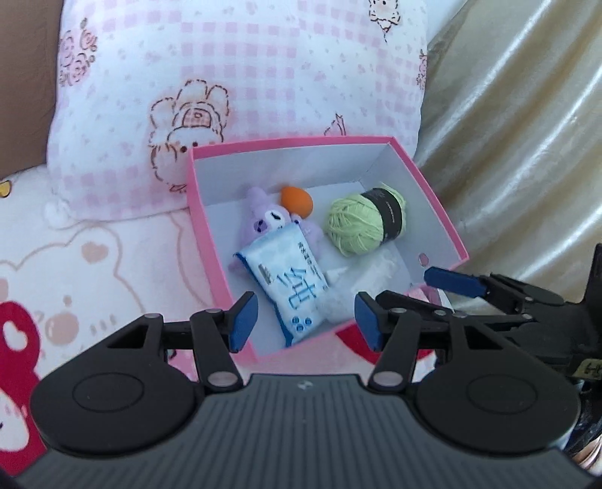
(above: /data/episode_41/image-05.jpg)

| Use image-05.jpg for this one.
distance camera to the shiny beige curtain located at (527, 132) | 43.3 cm. |
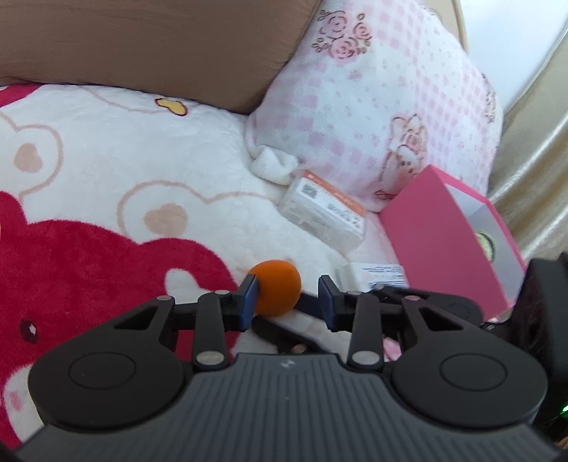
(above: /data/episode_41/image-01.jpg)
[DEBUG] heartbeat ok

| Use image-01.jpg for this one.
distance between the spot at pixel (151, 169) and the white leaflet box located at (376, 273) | 23.2 cm. |
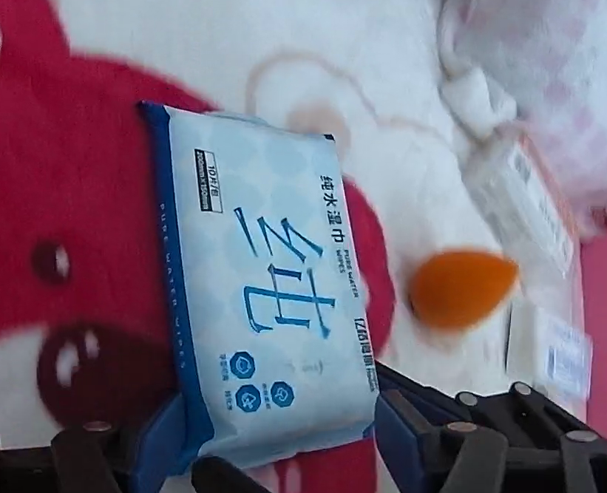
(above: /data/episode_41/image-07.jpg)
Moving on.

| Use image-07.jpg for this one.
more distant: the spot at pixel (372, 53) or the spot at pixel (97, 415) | The spot at pixel (372, 53). |
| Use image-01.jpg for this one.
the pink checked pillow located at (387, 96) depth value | 29.8 cm. |
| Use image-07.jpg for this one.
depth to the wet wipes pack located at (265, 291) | 16.6 cm. |
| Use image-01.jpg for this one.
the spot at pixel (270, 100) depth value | 28.1 cm. |
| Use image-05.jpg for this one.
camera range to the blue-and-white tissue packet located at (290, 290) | 28.9 cm. |
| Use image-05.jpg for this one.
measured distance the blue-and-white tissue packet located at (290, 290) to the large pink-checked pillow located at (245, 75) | 25.2 cm. |
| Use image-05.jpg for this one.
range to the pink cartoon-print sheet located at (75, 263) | 24.0 cm. |
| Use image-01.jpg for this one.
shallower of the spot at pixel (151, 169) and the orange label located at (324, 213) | The spot at pixel (151, 169). |
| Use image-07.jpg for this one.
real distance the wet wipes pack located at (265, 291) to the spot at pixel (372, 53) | 16.3 cm. |
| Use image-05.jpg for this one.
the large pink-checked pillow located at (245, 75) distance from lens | 29.3 cm. |
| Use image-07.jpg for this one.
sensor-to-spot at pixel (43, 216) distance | 14.7 cm. |
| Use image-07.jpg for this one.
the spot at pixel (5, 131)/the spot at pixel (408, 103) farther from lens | The spot at pixel (408, 103). |
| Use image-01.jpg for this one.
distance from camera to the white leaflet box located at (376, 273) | 25.2 cm. |
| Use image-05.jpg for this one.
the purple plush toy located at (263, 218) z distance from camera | 31.9 cm. |
